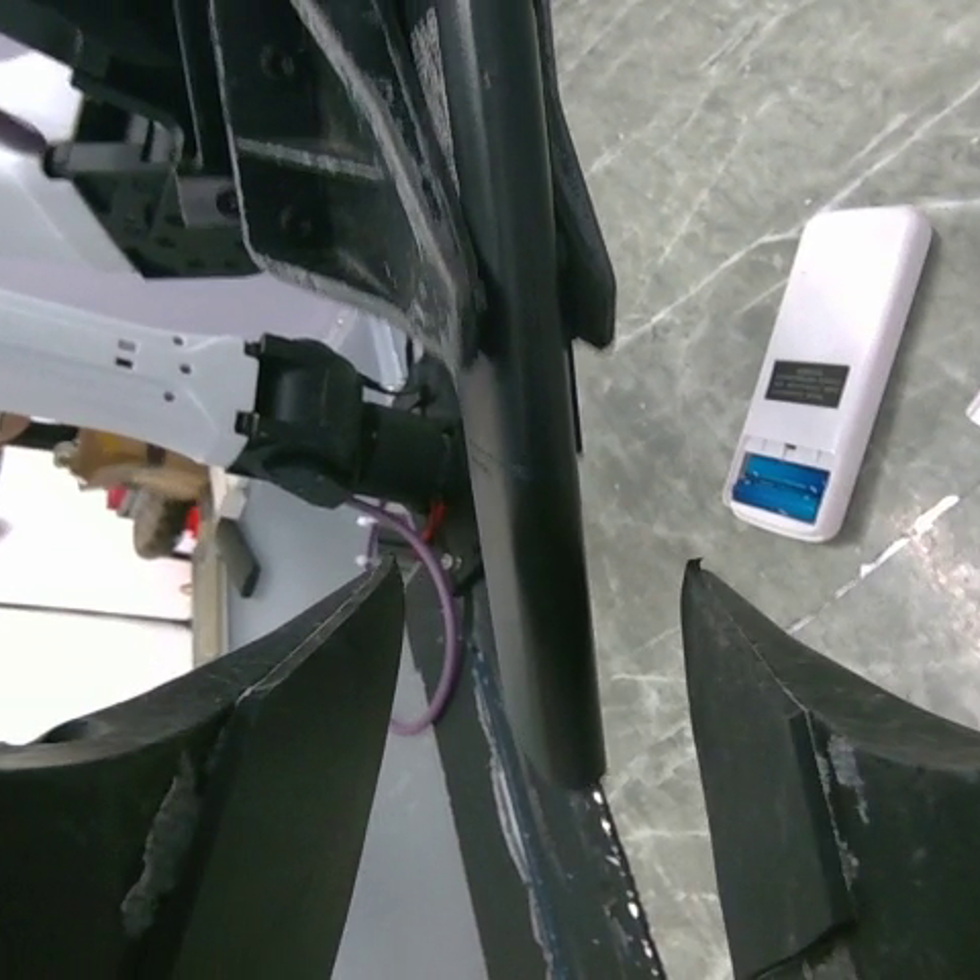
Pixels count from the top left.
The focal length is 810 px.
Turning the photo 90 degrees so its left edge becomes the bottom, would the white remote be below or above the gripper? above
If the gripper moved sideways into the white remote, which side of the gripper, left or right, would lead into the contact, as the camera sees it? right
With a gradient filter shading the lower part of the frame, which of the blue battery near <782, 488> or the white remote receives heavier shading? the blue battery
